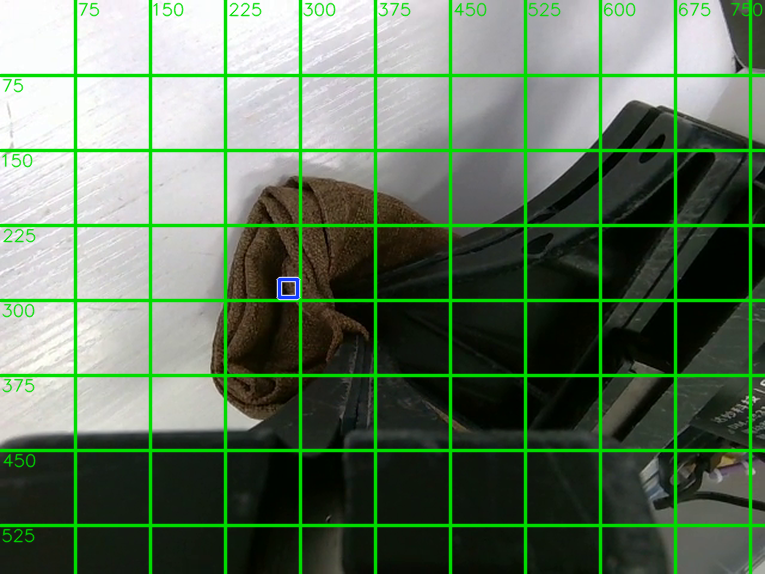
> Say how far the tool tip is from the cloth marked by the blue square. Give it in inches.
1.2
